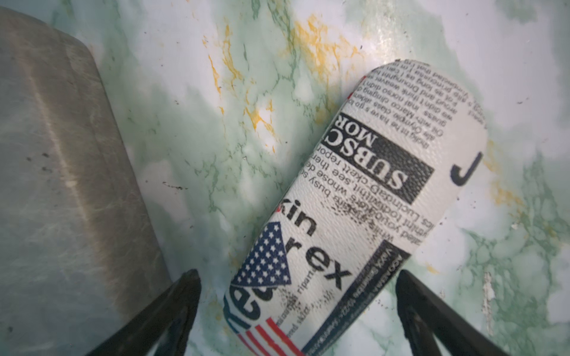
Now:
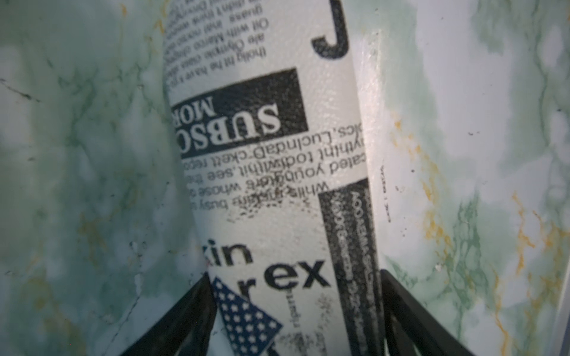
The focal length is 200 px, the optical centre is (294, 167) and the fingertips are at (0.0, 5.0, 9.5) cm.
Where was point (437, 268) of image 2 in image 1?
[513, 227]
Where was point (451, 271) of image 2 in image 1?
[529, 226]
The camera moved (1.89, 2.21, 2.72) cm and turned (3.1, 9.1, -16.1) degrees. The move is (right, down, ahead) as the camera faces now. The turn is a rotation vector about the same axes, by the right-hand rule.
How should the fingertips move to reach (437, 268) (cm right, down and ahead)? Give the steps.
In image 1: (513, 227)
Lens distortion: small, but non-square pixels can throw off triangulation
Estimated depth ≈ 11.0 cm
Right of the camera ≈ 7.9 cm
Down from the camera ≈ 5.2 cm
Offset = (right, down, depth) - fingertips = (7.9, 5.2, 11.0) - (0.0, 5.0, 9.5) = (7.9, 0.2, 1.5) cm
Would the fingertips close on that exact spot? no
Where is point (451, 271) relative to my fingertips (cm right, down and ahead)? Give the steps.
In image 1: (529, 226)
Lens distortion: small
Corrected for the turn = (529, 226) rotated by (-3.1, -9.1, 16.1) degrees = (447, 280)
Disparity in y = 280 - 271 = 9 px, too small to triangulate
Estimated depth ≈ 11.2 cm
Right of the camera ≈ 8.8 cm
Down from the camera ≈ 5.5 cm
Offset = (right, down, depth) - fingertips = (8.8, 5.5, 11.2) - (0.0, 5.0, 9.5) = (8.8, 0.5, 1.7) cm
Would the fingertips close on that exact spot? no
